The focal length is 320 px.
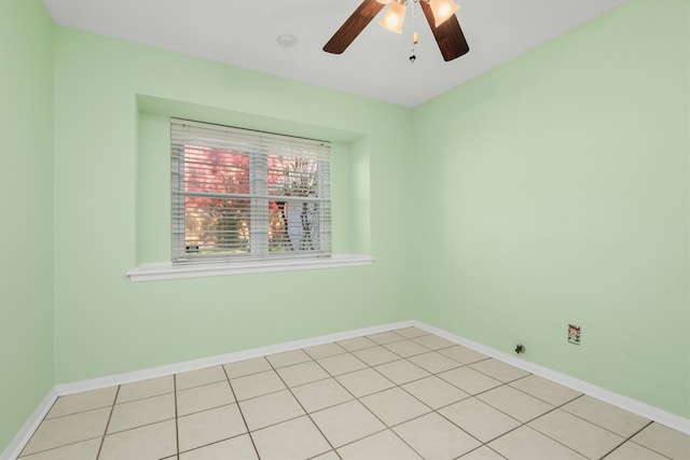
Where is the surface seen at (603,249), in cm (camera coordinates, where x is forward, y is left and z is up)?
(219, -176, -13)

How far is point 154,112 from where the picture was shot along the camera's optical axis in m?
2.86

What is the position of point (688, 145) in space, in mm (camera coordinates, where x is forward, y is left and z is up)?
(1814, -1945, 476)

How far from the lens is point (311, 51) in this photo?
2.63 m

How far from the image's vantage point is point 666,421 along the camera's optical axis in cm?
190

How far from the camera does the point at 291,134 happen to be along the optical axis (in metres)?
3.48

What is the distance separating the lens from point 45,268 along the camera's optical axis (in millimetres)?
2096

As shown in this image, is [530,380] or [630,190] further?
[530,380]

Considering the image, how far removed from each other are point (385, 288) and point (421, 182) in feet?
4.25

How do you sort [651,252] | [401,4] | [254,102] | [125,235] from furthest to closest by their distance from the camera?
1. [254,102]
2. [125,235]
3. [651,252]
4. [401,4]

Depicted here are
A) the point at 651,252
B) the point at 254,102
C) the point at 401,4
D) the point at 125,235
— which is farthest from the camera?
the point at 254,102

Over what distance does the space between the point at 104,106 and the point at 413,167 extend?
3.00 m

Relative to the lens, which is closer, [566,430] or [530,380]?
[566,430]

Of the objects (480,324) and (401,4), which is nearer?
(401,4)

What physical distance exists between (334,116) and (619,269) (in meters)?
2.69

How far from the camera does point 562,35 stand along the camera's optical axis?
2.39m

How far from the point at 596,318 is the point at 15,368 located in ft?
11.6

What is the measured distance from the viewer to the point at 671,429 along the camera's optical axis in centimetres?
186

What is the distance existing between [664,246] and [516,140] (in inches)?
49.5

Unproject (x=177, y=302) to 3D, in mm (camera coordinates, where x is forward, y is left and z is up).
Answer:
(2609, 1365, -588)

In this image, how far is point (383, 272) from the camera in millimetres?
3658

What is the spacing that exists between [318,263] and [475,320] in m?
1.63

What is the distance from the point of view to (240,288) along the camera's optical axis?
9.45 feet
